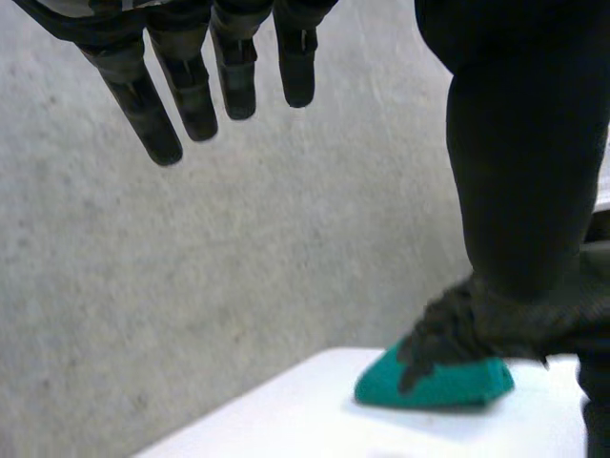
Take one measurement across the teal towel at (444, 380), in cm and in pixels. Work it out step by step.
Actual span ≈ 19.7 cm
Edge pixels: (364, 373), (513, 386)
Apparent span = √((513 - 364)² + (386 - 373)²) = 150 px
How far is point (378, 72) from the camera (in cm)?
130.9
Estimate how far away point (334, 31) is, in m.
1.177
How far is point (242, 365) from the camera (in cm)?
73.6
